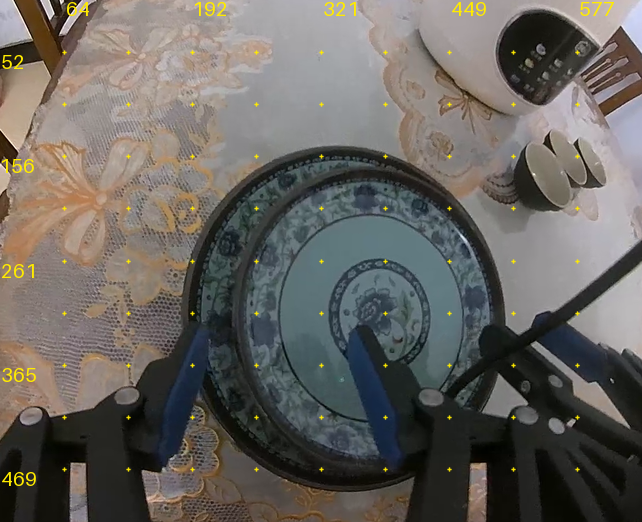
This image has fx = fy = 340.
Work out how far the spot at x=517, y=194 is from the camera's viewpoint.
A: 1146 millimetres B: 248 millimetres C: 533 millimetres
B
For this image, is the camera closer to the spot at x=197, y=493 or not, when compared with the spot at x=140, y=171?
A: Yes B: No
A
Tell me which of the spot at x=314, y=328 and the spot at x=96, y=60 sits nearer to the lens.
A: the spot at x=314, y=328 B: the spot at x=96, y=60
A
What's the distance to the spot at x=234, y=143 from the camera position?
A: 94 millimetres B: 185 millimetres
B
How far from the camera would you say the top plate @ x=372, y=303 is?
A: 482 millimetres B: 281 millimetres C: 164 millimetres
C
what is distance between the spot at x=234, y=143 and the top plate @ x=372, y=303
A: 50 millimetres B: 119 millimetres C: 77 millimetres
B
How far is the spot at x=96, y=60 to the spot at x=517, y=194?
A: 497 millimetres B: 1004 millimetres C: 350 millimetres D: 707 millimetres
C
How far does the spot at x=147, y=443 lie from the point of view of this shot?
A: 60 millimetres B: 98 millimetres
A
